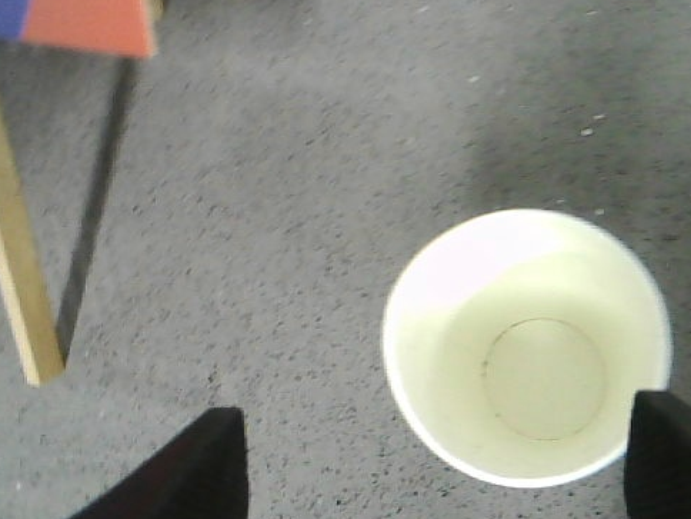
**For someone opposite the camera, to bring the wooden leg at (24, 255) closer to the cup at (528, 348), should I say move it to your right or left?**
left

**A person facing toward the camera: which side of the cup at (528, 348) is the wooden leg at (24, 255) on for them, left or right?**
right

